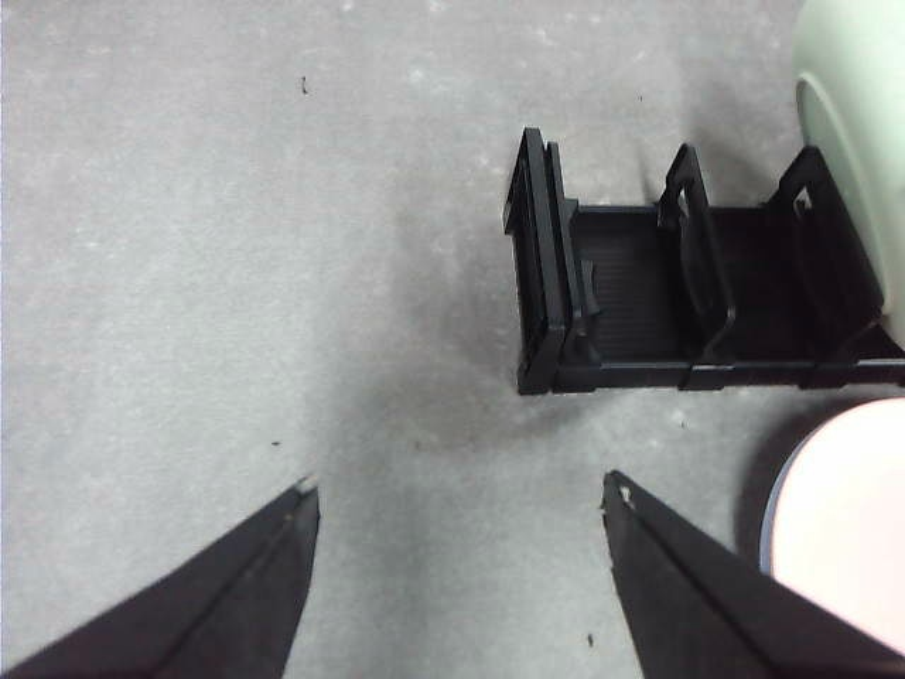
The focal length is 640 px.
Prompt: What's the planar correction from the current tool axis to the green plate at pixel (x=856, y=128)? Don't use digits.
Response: right by one hundred sixty-three millimetres, up by sixty millimetres

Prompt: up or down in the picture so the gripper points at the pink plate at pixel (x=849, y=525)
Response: down

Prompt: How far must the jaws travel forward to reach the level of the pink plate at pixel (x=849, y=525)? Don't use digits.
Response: one hundred seventy-three millimetres

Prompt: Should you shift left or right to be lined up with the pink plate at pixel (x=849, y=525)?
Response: right

